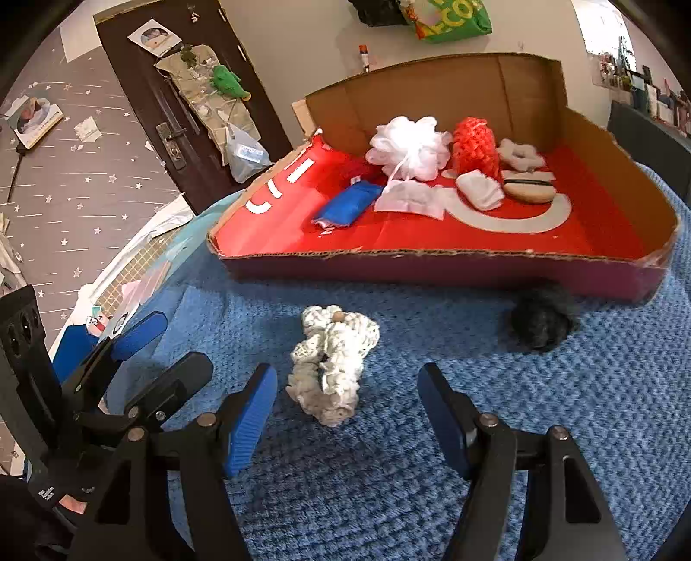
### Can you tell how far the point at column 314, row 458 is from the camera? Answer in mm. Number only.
118

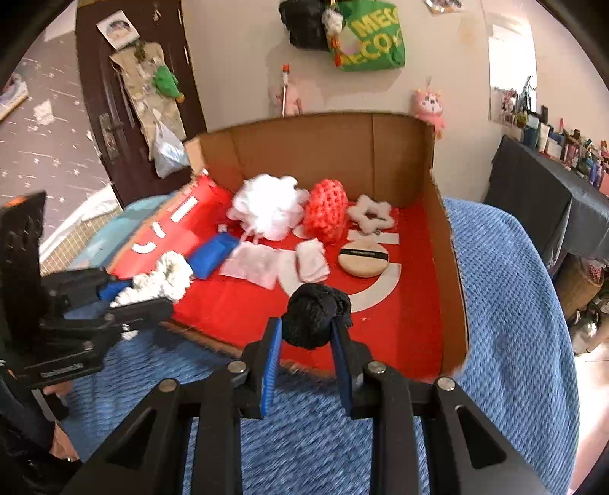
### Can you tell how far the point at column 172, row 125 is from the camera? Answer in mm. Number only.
1033

